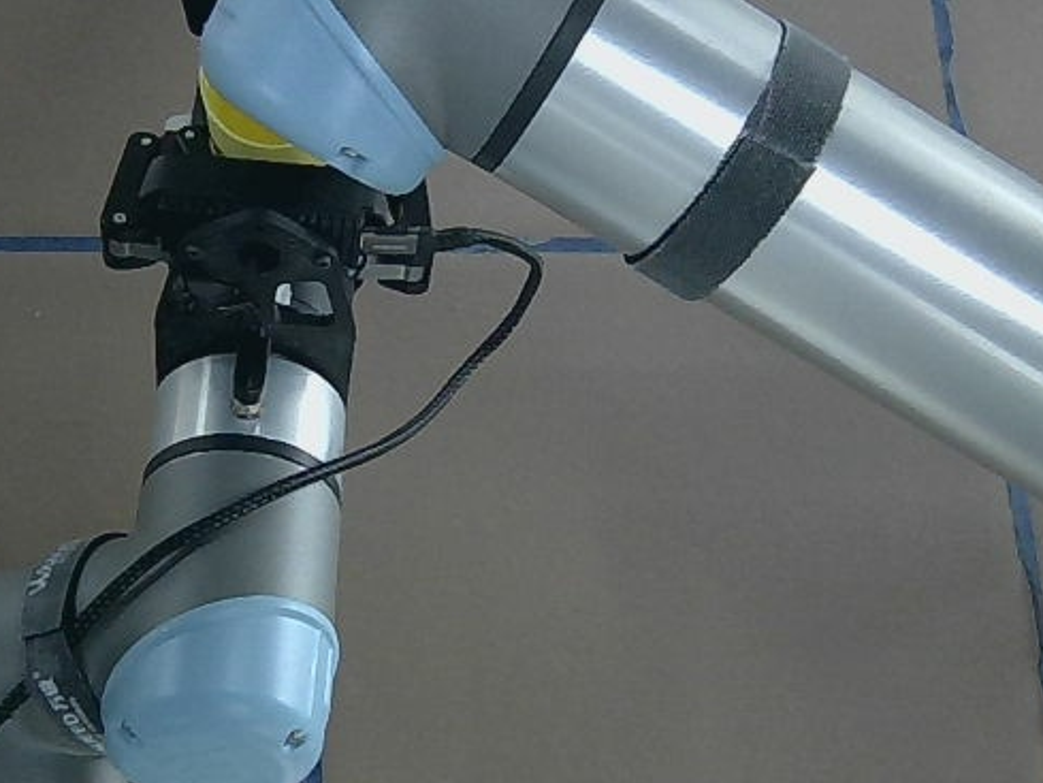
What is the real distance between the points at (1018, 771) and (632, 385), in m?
0.29
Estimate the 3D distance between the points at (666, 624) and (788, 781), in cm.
10.3
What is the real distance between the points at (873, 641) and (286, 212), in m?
0.47
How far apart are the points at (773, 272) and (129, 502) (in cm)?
50.8
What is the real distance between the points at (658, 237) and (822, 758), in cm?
48.0
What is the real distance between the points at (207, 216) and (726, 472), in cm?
43.5
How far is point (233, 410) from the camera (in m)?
0.54
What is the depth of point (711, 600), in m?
0.82
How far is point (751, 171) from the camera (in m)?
0.39
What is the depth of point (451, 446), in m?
0.85
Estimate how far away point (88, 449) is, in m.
0.85
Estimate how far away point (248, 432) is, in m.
0.54
